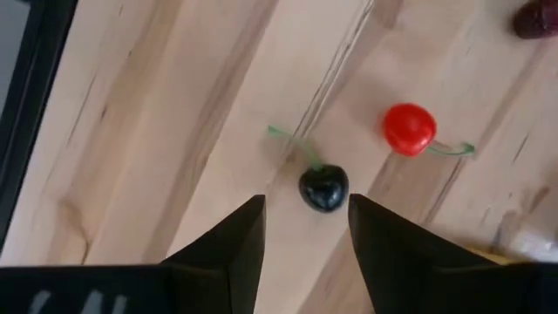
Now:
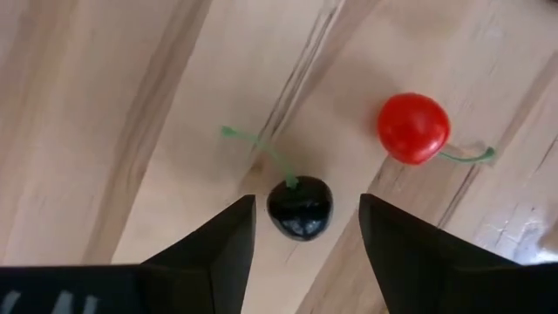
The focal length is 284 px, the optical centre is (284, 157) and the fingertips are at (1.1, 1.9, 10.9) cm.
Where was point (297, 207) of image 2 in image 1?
[322, 185]
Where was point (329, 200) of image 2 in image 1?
[345, 181]
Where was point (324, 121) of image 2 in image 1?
[343, 124]
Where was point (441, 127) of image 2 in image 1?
[429, 128]
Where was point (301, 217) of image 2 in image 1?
[324, 193]
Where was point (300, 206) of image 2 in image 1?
[324, 184]
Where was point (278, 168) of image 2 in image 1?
[307, 158]
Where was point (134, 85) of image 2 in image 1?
[205, 92]
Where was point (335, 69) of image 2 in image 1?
[350, 86]
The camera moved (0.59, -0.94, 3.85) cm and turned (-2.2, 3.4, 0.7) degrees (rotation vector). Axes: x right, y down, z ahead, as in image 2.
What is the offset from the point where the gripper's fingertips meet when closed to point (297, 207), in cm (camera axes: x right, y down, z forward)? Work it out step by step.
Match in image 1: (322, 185)
Lens distortion: small
Corrected for the turn = (322, 185) rotated by (2.2, -3.4, -0.7) degrees = (305, 174)
Disparity in y = 174 - 207 = -33 px
Pixels from centre = 174 - 157 = 17 px
Depth = (focal length * move down - pixels from centre * move ahead) / disparity = (284 * (-0.94) - 17 * 3.85) / (-33) = (-266.96 - 65.45) / (-33) = -332.41 / (-33) = 10.1 cm
Right of the camera = (x - centre x) * depth / focal length = (297 - 284) * 10.1 / 284 = 0.5 cm
Down from the camera = (y - centre y) * depth / focal length = (207 - 157) * 10.1 / 284 = 1.8 cm
Offset = (right, down, depth) - fingertips = (0.5, 1.8, 10.1) - (1.1, 1.9, 10.9) = (-0.6, -0.1, -0.8) cm
Between the fingers? yes
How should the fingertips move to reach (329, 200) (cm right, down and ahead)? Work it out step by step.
Match in image 1: (345, 181)
Lens distortion: small
Corrected for the turn = (345, 181) rotated by (2.2, -3.4, -0.7) degrees = (328, 169)
Disparity in y = 169 - 200 = -31 px
Pixels from centre = 169 - 157 = 12 px
Depth = (focal length * move down - pixels from centre * move ahead) / disparity = (284 * (-0.94) - 12 * 3.85) / (-31) = (-266.96 - 46.2) / (-31) = -313.16 / (-31) = 10.1 cm
Right of the camera = (x - centre x) * depth / focal length = (329 - 284) * 10.1 / 284 = 1.6 cm
Down from the camera = (y - centre y) * depth / focal length = (200 - 157) * 10.1 / 284 = 1.5 cm
Offset = (right, down, depth) - fingertips = (1.6, 1.5, 10.1) - (1.1, 1.9, 10.9) = (0.5, -0.4, -0.8) cm
Between the fingers? yes
